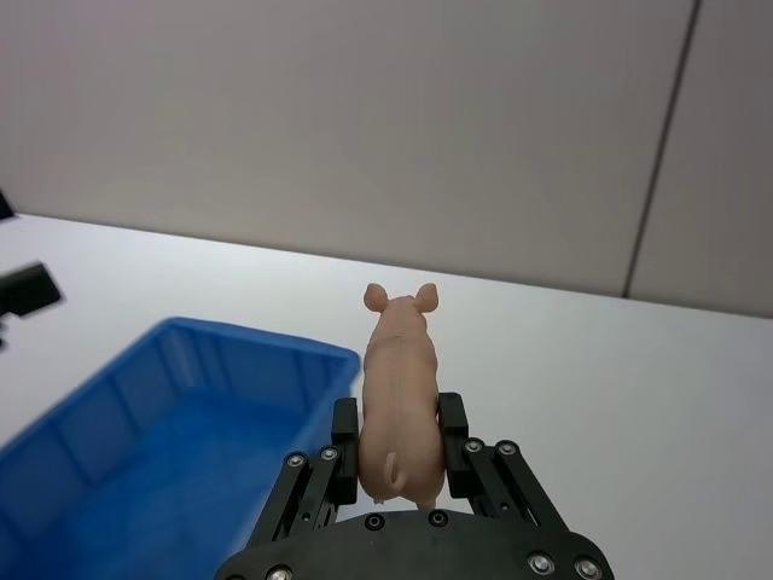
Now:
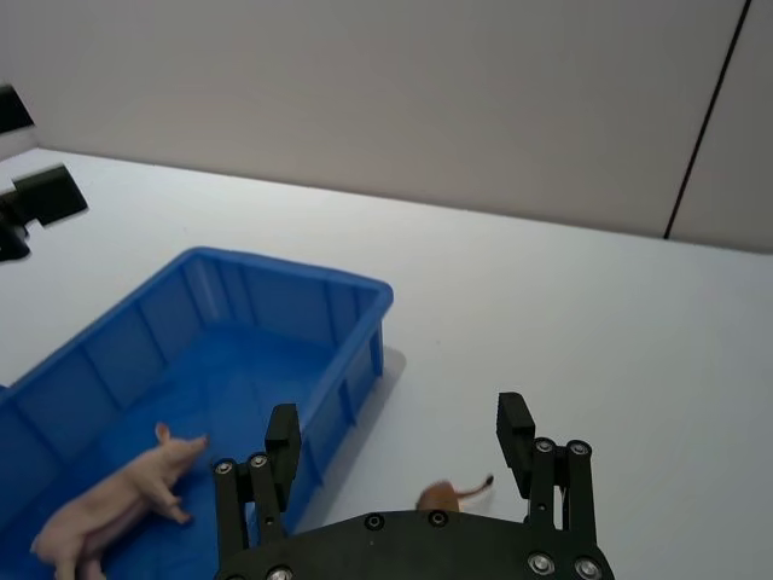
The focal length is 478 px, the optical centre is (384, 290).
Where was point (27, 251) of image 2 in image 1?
[6, 344]
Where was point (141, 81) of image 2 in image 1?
[126, 155]
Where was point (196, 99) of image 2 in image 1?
[177, 171]
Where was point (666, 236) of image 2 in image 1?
[625, 295]
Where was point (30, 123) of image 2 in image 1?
[11, 215]
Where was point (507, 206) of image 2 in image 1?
[475, 268]
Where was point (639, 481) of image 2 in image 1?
[602, 543]
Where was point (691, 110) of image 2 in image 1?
[635, 181]
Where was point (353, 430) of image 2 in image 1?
hidden
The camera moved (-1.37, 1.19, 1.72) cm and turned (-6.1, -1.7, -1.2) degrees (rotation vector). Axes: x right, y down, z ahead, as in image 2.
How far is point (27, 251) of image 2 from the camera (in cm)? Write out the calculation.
Same point in image 1: (6, 344)
Lens distortion: small
With the camera's turn undone = (6, 344) rotated by (6.1, 1.7, 1.2) degrees = (30, 285)
Parallax in y = 285 - 251 = 34 px
Pixels from centre = 285 - 290 = -5 px
Depth = (focal length * move down - pixels from centre * move ahead) / parallax = (478 * 1.19 - (-5) * 1.72) / 34 = (568.82 - (-8.6)) / 34 = 577.42 / 34 = 17.0 cm
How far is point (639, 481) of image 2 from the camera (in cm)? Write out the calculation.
Same point in image 1: (602, 543)
Lens distortion: small
With the camera's turn undone = (602, 543) rotated by (6.1, 1.7, 1.2) degrees = (603, 488)
Parallax in x = 603 - 639 = -36 px
Pixels from centre = 603 - 384 = 219 px
Depth = (focal length * move right - pixels from centre * move ahead) / parallax = (478 * (-1.37) - 219 * 1.72) / (-36) = (-654.86 - 376.68) / (-36) = -1031.54 / (-36) = 28.7 cm
